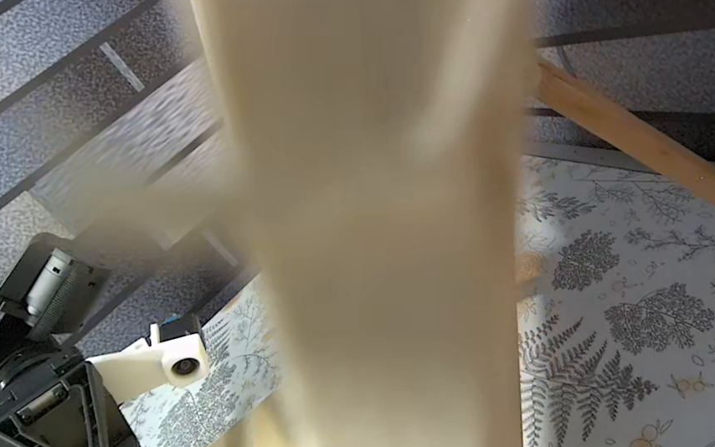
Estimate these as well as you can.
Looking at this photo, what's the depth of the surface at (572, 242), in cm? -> 47.1
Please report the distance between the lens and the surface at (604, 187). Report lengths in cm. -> 49.2
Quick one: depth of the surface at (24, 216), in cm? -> 80.5
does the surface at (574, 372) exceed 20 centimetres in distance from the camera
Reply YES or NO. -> YES
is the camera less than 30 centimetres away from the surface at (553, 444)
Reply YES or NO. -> NO
